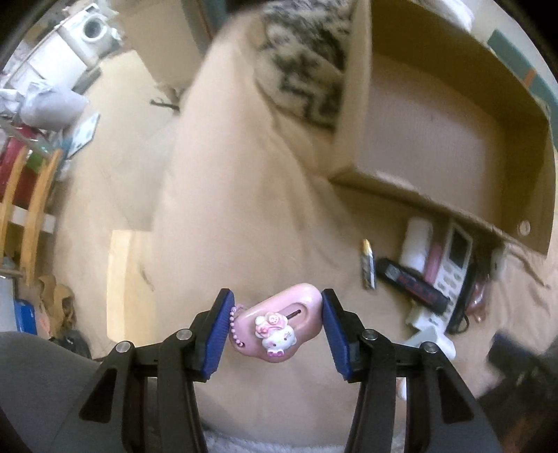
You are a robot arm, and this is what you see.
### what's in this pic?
A dark gripper holds a pink, rounded item with a white figure on it over a tan surface, with an open box and a cluster of small items to the right.

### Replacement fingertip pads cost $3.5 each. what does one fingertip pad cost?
One pad costs $3.5.

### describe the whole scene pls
Two dark gripper fingers are closed around a shiny pink item with a pale raised figure, above a tan surface. An open brown box sits at the upper right, with a pile of small black, white and pink items just below it. The left side shows a cluttered floor area, and a blurry dark shape is at the right edge.

### camera to the point at (273, 202) distance pls
Reply in plain English.
It's 0.196 m away.

### What depth would a depth sensor at the camera report for the point near (227, 209)? Reply in plain English.
Somewhere near 0.198 m.

### How far into the scene is the point near (453, 258), counting from the camera? Reply in plain English.
0.171 m, roughly.

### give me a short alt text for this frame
Gripper holding a pink item with a white figure near an open box and small items.

